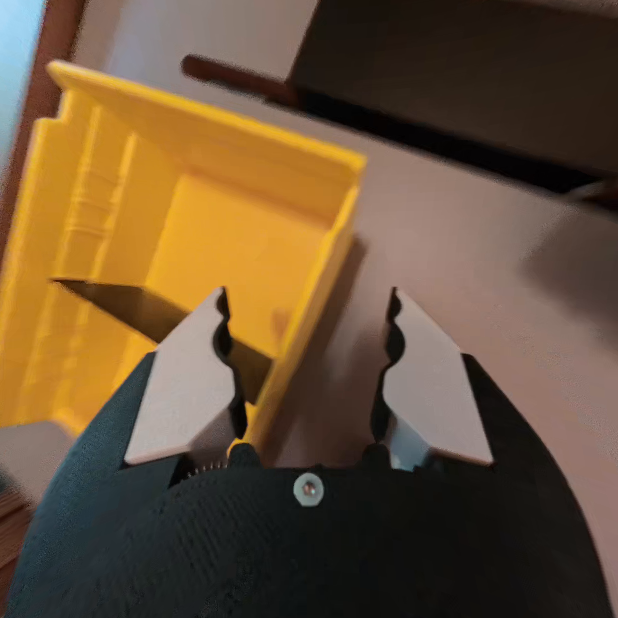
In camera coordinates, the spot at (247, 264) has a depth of 24.1 centimetres.
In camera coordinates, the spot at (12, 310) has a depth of 19.3 centimetres.
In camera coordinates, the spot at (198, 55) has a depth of 24.9 centimetres.
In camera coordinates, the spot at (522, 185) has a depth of 18.7 centimetres.
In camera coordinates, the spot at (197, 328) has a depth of 9.7 centimetres.
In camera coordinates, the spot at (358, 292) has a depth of 21.5 centimetres.
